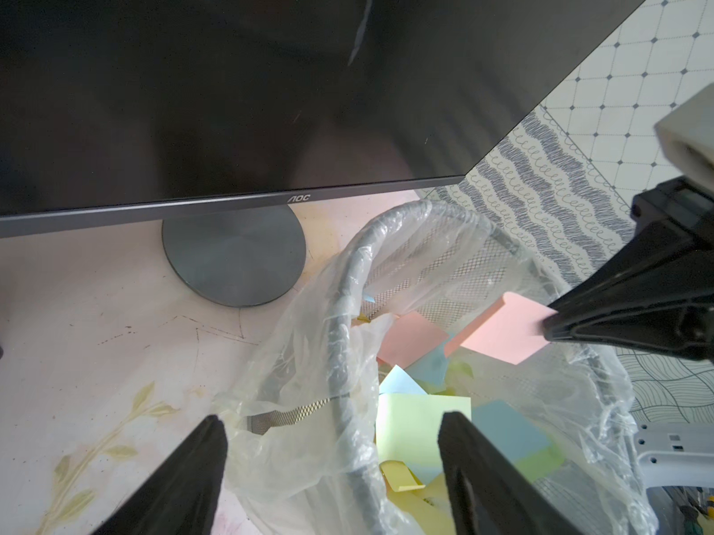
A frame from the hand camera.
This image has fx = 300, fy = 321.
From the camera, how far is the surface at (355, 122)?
From the lens, the surface at (355, 122) is about 0.230 m away.

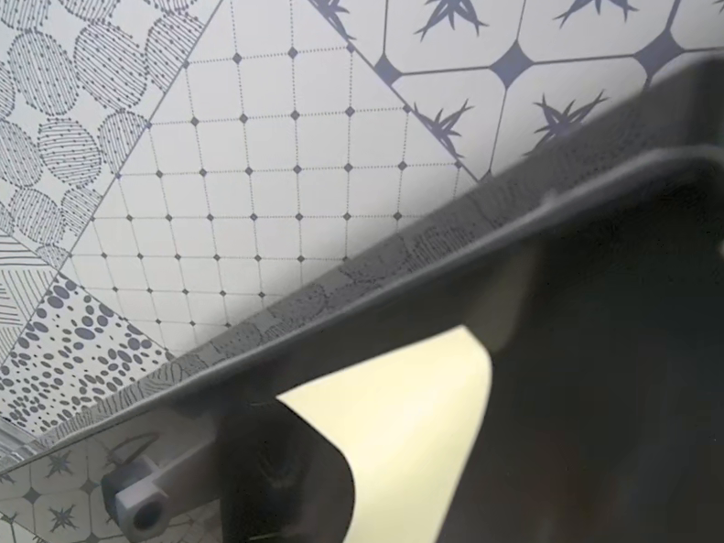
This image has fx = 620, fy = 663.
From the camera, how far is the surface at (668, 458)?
From the lens, the surface at (668, 458) is about 0.085 m away.

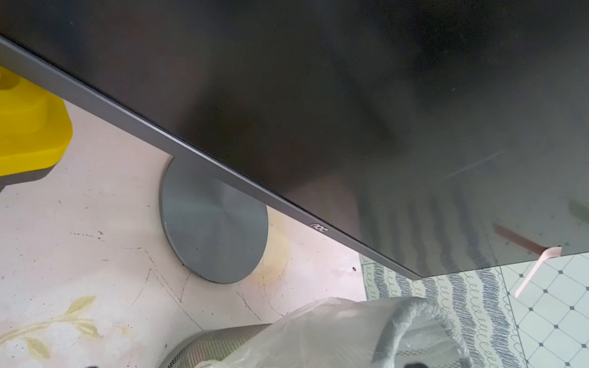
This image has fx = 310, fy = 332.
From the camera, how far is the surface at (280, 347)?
From the lens, the surface at (280, 347) is about 0.213 m away.

